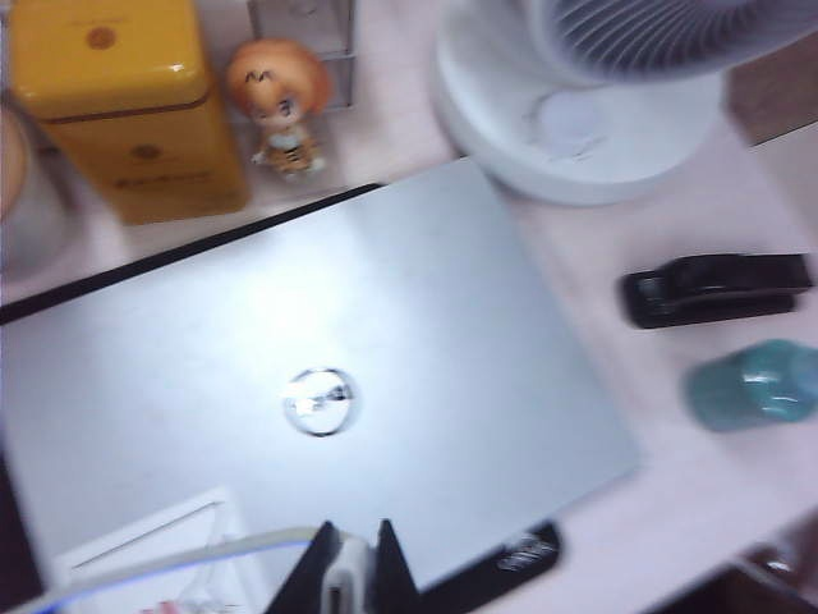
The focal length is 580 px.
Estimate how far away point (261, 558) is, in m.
0.311
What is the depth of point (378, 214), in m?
0.384
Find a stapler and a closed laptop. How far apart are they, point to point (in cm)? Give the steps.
Stapler: at (716, 287), depth ≈ 37.5 cm
Closed laptop: at (307, 383), depth ≈ 34.3 cm
Difference across the image ≈ 26.3 cm
Depth difference = 37.5 - 34.3 = 3.2 cm
Distance = √(difference across the image² + depth difference²) = √(26.3² + 3.2²) = 26.5 cm
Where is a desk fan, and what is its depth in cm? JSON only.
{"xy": [601, 76], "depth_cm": 32.3}
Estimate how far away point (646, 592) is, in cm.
34.6
